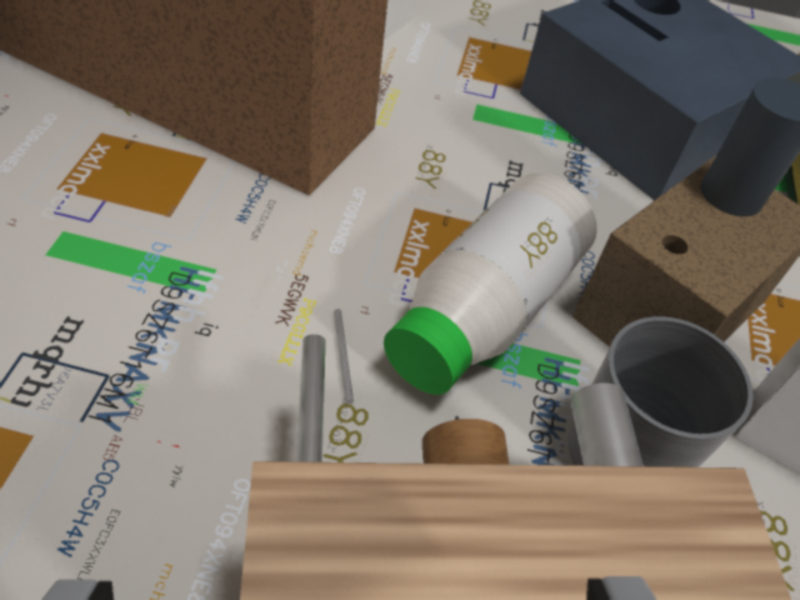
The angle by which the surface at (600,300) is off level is 90 deg.
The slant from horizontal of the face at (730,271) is 0 deg.
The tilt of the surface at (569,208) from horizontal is 25 deg.
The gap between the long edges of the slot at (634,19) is 0.8 centimeters.
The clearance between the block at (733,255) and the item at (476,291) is 0.8 centimeters.
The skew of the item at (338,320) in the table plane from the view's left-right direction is 81 deg.
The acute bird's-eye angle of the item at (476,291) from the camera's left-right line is 54 deg.
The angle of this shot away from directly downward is 40 deg.
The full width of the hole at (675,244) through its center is 1.0 centimeters.
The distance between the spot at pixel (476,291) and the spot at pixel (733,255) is 9.7 centimeters.
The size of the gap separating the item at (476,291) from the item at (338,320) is 1.7 centimeters.
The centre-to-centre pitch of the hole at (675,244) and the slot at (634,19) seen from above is 16.2 centimeters.
